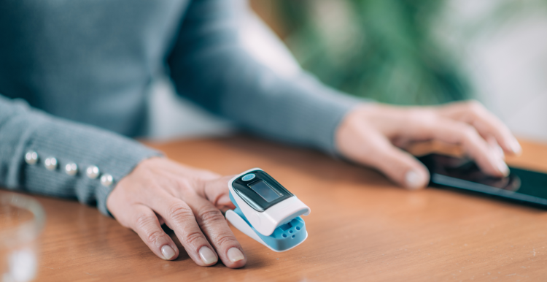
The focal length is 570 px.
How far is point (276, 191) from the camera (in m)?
0.366
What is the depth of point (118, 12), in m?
0.576
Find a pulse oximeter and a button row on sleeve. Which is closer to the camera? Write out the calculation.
Pulse oximeter: pixel (267, 210), depth ≈ 35.2 cm
Button row on sleeve: pixel (69, 168), depth ≈ 43.4 cm
Comparison: 35.2 < 43.4
Closer: pulse oximeter
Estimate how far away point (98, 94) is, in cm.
60.7
